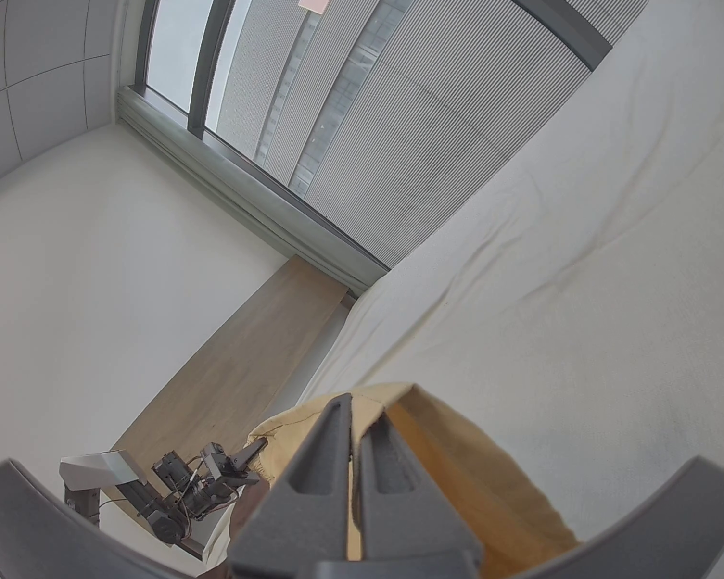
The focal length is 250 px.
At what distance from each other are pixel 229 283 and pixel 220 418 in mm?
686

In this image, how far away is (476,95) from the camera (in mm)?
751

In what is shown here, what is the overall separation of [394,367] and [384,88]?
3.497 ft

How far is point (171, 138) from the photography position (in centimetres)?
115.4

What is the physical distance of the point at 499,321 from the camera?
0.334 meters

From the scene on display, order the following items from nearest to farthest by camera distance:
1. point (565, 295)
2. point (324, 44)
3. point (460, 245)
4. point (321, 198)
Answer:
1. point (565, 295)
2. point (460, 245)
3. point (324, 44)
4. point (321, 198)

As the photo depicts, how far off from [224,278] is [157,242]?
0.451 m

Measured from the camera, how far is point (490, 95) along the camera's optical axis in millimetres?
729

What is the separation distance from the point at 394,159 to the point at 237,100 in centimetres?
100.7

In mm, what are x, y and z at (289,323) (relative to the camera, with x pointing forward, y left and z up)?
(1214, 360, -172)

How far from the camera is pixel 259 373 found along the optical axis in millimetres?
1024

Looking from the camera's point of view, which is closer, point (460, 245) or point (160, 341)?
point (460, 245)

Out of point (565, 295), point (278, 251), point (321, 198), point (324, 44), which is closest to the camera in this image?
point (565, 295)

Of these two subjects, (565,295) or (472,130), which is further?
(472,130)

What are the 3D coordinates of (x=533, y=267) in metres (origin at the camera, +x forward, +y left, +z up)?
(0.331, -0.257, 0.029)

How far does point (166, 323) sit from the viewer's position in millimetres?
970

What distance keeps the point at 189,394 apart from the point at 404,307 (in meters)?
0.904

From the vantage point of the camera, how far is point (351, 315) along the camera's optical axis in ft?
4.333

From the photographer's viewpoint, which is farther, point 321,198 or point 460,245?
point 321,198

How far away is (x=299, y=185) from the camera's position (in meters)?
1.341

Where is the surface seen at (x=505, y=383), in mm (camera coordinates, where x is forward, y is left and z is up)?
(257, -164, -110)

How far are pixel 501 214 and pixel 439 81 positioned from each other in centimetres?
68.0

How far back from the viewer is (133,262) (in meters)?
0.985
